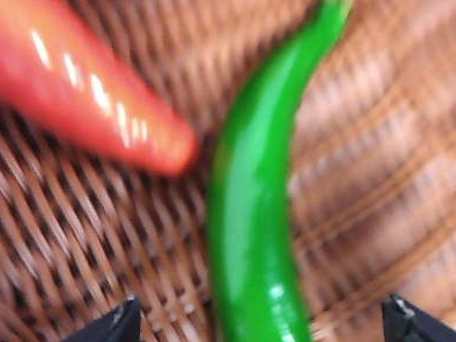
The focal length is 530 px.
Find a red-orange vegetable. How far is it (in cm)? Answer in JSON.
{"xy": [35, 56], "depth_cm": 13.0}
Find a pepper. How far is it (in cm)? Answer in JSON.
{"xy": [261, 278], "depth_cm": 14.3}
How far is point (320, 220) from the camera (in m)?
0.163
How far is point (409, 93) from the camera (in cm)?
16.7
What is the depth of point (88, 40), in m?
0.142
